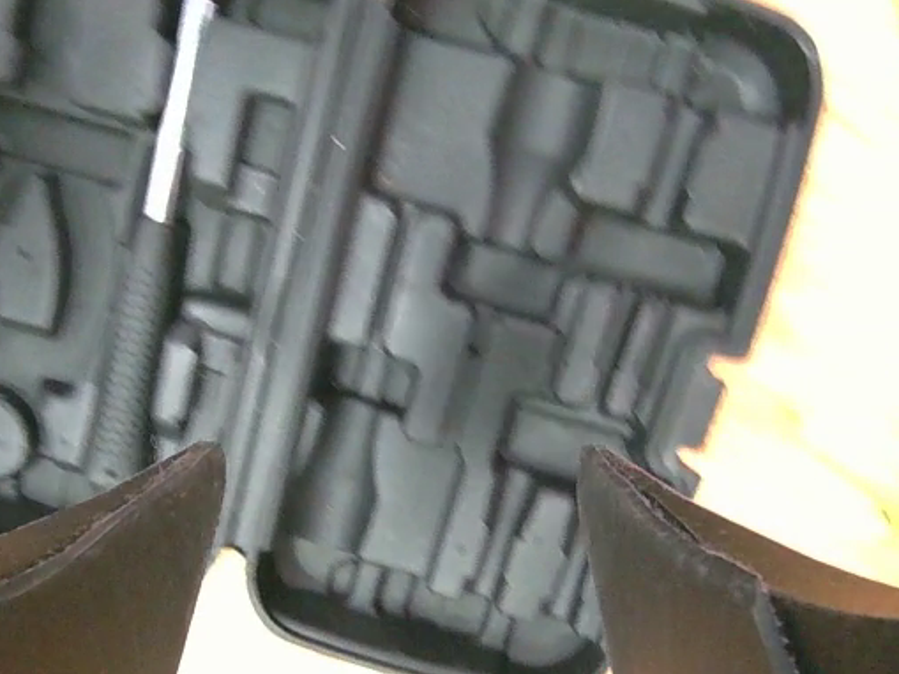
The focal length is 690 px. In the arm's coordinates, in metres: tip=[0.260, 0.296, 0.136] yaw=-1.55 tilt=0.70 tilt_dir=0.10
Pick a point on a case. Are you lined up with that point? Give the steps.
Case: pixel (490, 191)
Where the gripper would land if lowered vertically: (427, 385)
Offset right in the image ≈ 0.021 m
Offset up in the image ≈ 0.068 m
Image right, in the arm's axes = (cos(yaw), sin(yaw)) = (cos(-1.55), sin(-1.55)) = (0.021, -1.000)
Image up, in the arm's axes = (-sin(yaw), cos(yaw)) = (1.000, 0.021)
Move = offset right × image right + offset up × image up = 0.021 × (0.021, -1.000) + 0.068 × (1.000, 0.021) = (0.068, -0.020) m
New position = tip + move = (0.260, 0.296) + (0.068, -0.020) = (0.328, 0.276) m
Length of the move = √(0.068² + (-0.020)²) = 0.071 m
Lined up (within 0.02 m)? 0.071 ≥ 0.02, so no
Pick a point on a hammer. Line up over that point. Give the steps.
Hammer: pixel (117, 456)
Where the gripper would land if lowered vertically: (427, 385)
Offset right in the image ≈ -0.119 m
Offset up in the image ≈ -0.031 m
Image right, in the arm's axes = (cos(yaw), sin(yaw)) = (cos(-1.55), sin(-1.55)) = (0.021, -1.000)
Image up, in the arm's axes = (-sin(yaw), cos(yaw)) = (1.000, 0.021)
Move = offset right × image right + offset up × image up = -0.119 × (0.021, -1.000) + (-0.031) × (1.000, 0.021) = (-0.033, 0.118) m
New position = tip + move = (0.260, 0.296) + (-0.033, 0.118) = (0.227, 0.414) m
Length of the move = √((-0.033)² + 0.118²) = 0.123 m
Lined up before moving (within 0.02 m)? 0.123 ≥ 0.02, so no
